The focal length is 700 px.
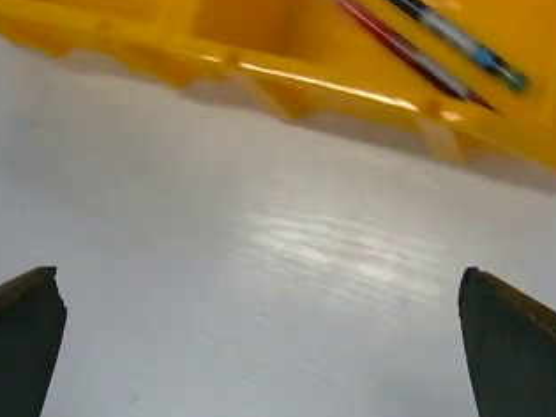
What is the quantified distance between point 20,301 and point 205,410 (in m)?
0.24

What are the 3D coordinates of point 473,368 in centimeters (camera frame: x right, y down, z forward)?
(3.9, 3.2, 13.9)

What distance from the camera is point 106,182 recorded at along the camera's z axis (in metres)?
0.40

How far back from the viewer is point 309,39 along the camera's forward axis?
364mm

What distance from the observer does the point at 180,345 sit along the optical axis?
360 millimetres

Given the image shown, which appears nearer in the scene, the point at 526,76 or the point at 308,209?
the point at 526,76

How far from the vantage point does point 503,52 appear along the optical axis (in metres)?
0.33

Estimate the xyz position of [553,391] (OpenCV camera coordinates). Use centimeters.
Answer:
(3.9, 2.6, 9.8)

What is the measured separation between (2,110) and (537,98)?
1.031 ft

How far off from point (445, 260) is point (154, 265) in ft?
0.50

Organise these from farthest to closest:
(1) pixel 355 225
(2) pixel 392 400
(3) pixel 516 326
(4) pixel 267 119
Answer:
1. (4) pixel 267 119
2. (1) pixel 355 225
3. (2) pixel 392 400
4. (3) pixel 516 326

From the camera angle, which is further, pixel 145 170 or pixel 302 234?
pixel 145 170

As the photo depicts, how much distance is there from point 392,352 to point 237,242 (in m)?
0.10

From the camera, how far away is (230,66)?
29.1 cm

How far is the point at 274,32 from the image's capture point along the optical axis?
36.3cm

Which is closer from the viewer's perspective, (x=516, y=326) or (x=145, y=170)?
(x=516, y=326)

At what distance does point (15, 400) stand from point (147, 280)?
249mm

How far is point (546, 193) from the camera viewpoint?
31.1 cm

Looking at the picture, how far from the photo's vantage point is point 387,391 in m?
0.32

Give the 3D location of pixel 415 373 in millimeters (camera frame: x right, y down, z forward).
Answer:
(63, 75, 317)

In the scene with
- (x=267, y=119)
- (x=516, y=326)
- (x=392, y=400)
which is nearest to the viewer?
(x=516, y=326)

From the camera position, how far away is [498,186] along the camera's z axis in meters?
0.32
